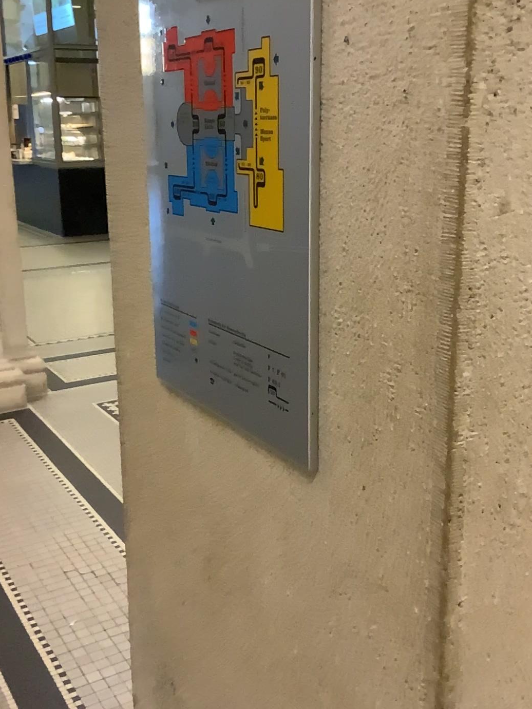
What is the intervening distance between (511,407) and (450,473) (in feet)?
0.29

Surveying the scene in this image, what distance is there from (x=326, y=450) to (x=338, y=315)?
0.53 ft

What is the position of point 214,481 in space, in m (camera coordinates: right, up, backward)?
(-0.07, -0.18, -1.19)

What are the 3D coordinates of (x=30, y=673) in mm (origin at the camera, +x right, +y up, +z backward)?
(-683, -922, -2408)

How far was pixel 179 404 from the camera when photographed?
125cm

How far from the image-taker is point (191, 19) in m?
1.01

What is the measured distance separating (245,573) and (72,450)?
3004mm

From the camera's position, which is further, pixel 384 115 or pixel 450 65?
pixel 384 115

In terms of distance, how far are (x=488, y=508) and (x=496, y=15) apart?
0.45 m

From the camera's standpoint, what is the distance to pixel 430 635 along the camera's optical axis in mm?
828

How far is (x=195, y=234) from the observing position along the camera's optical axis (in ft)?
3.59

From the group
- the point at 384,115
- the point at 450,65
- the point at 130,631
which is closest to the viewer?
the point at 450,65

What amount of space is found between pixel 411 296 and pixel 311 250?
0.53 ft

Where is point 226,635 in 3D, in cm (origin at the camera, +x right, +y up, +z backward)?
(-6, -42, -125)

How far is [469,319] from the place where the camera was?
0.74m

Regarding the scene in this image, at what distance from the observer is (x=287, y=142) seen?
876 millimetres

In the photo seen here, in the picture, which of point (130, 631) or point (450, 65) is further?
point (130, 631)

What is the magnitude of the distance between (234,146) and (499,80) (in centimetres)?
38

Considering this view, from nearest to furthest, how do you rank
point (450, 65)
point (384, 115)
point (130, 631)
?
point (450, 65)
point (384, 115)
point (130, 631)

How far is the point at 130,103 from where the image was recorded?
50.2 inches

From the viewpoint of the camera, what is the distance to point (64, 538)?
3.19 m

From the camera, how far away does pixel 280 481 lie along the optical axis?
103 cm
